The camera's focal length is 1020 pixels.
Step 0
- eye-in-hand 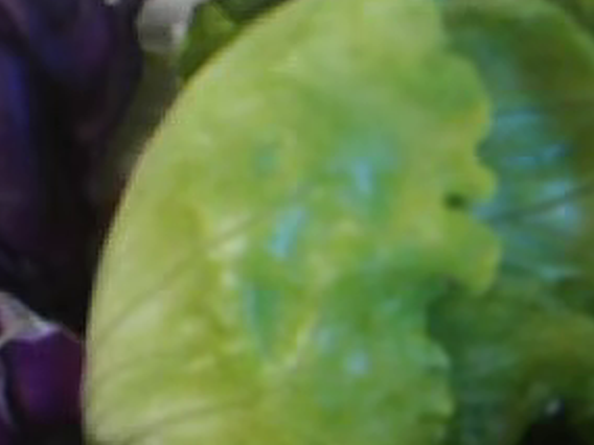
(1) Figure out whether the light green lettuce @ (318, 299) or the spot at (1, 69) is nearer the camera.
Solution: the light green lettuce @ (318, 299)
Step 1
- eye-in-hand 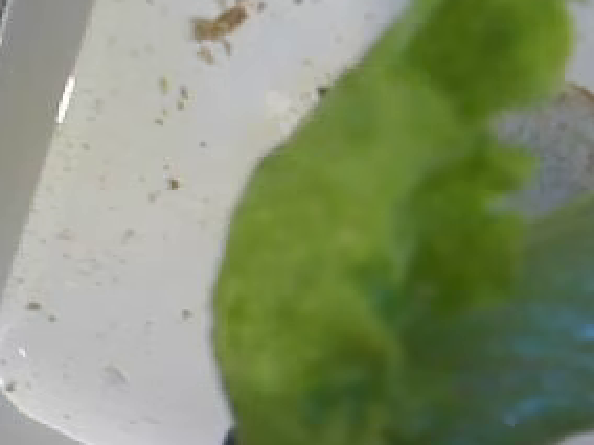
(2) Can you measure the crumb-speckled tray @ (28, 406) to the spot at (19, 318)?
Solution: 25 mm
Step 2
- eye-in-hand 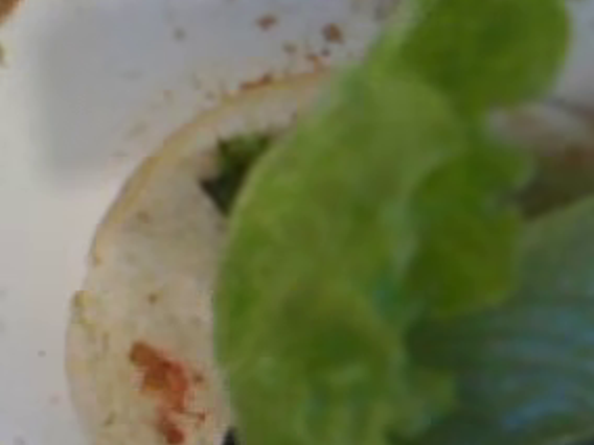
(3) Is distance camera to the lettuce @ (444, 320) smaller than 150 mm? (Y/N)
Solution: Y
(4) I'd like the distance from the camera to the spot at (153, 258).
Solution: 132 mm
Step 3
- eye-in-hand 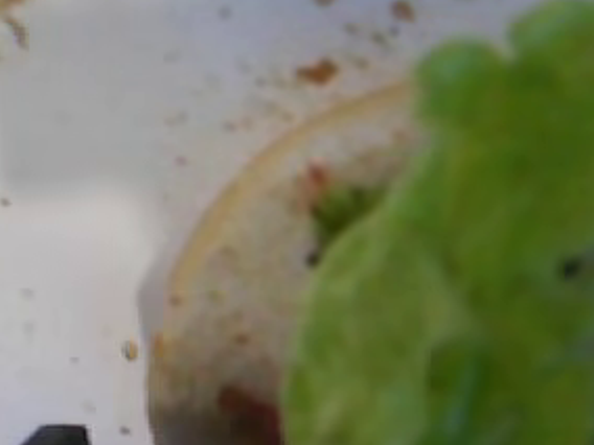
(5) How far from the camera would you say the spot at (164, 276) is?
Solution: 134 mm
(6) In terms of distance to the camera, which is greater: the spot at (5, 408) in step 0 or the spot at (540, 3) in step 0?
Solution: the spot at (5, 408) in step 0
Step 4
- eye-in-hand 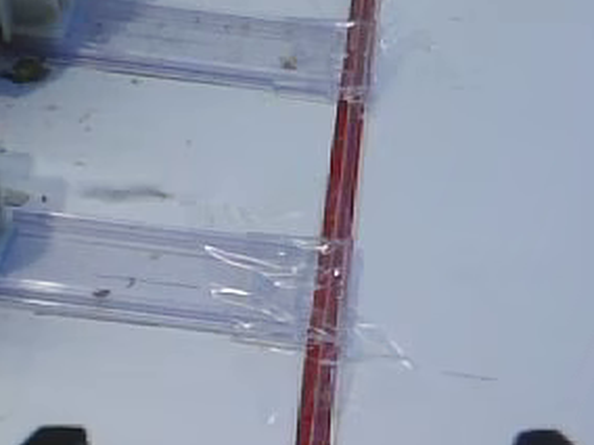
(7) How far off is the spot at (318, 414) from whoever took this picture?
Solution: 311 mm
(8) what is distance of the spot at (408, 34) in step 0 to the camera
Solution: 90 mm
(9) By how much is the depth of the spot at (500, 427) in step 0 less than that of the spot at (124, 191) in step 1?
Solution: 148 mm
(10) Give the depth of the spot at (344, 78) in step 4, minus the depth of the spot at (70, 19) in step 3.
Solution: 275 mm
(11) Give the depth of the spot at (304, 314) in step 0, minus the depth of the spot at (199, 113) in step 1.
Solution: -150 mm
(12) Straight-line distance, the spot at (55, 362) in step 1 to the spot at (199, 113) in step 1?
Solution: 80 mm
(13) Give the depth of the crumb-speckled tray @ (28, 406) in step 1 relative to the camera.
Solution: 276 mm
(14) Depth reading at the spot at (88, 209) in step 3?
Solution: 132 mm
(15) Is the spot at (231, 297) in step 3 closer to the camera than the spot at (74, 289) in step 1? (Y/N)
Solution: Y
